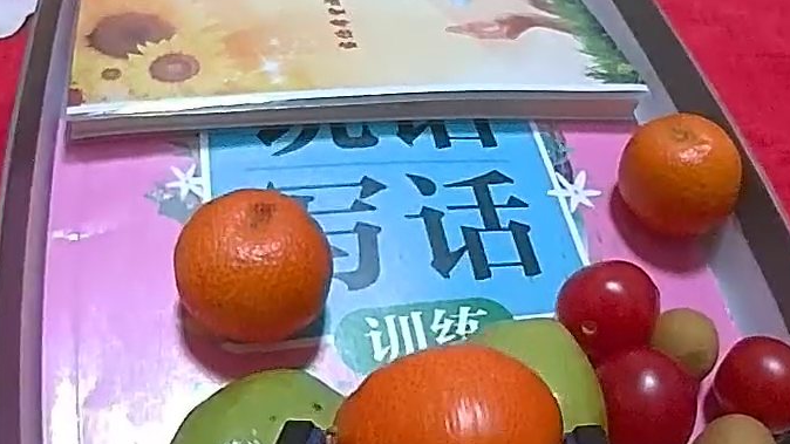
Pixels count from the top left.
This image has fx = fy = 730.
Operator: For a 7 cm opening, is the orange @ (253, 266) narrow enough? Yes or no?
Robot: Yes
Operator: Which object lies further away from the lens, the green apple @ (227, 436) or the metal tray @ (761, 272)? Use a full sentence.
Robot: Ranking the green apple @ (227, 436) and the metal tray @ (761, 272) by depth, the farther comes out as the metal tray.
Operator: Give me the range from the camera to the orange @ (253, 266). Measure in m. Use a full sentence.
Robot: The z-distance from the camera to the orange @ (253, 266) is 0.164 m.
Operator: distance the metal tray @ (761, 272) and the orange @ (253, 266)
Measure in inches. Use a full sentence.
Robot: The direct distance between the metal tray @ (761, 272) and the orange @ (253, 266) works out to 6.4 in.
